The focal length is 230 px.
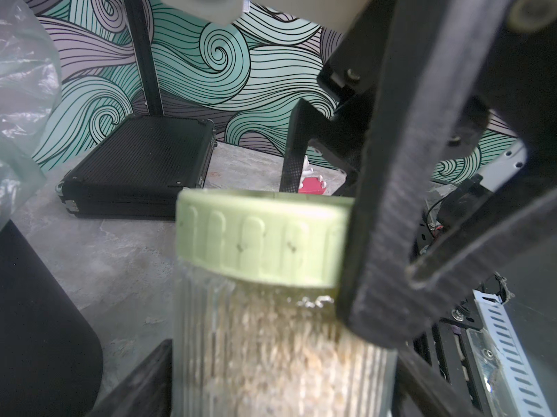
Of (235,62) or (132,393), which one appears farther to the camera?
(235,62)

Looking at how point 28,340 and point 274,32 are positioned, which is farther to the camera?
point 274,32

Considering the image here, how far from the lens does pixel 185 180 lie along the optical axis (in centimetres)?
41.2

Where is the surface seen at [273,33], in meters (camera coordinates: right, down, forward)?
(-0.011, -0.384, 0.557)

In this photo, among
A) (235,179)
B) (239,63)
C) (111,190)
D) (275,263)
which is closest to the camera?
(275,263)

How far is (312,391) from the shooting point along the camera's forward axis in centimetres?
5.5

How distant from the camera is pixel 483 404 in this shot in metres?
0.264

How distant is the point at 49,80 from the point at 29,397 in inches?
7.77

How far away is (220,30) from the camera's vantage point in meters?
0.579

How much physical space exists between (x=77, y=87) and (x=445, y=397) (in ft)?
2.419

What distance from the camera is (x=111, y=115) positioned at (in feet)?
2.031

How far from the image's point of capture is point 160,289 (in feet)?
1.081

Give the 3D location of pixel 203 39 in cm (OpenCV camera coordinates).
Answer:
(-18.9, -39.9, 59.7)

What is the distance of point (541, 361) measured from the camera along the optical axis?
305mm

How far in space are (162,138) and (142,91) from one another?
0.967 ft

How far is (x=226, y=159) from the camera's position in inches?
23.60

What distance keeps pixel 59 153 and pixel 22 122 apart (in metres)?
0.508

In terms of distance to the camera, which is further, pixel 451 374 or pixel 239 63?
pixel 239 63

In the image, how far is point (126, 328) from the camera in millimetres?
288

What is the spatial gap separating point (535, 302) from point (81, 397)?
61.3 centimetres

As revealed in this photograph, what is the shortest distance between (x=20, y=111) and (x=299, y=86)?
0.565 meters

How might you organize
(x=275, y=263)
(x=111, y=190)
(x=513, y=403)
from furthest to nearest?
1. (x=111, y=190)
2. (x=513, y=403)
3. (x=275, y=263)

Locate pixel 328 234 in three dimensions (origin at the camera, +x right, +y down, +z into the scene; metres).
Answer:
(0.010, 0.005, 0.047)
